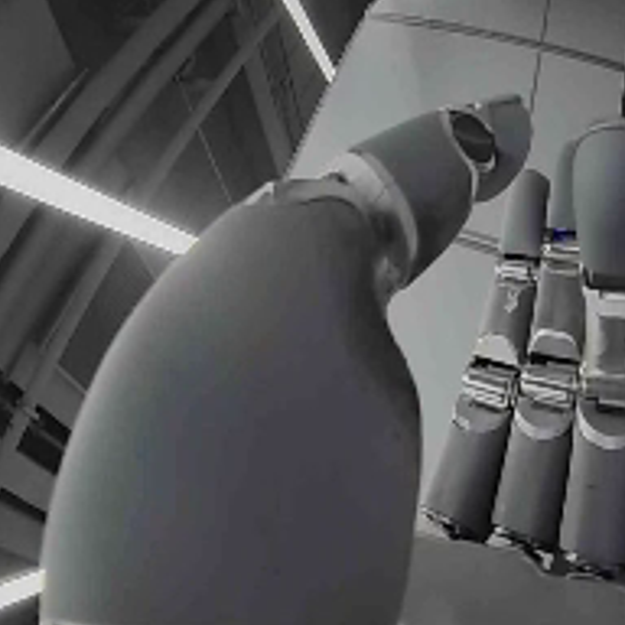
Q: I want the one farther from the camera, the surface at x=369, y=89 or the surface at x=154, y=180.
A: the surface at x=154, y=180
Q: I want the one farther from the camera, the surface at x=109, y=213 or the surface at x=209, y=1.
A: the surface at x=209, y=1
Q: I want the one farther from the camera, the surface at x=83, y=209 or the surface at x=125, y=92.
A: the surface at x=125, y=92
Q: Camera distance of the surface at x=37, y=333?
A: approx. 1.90 m
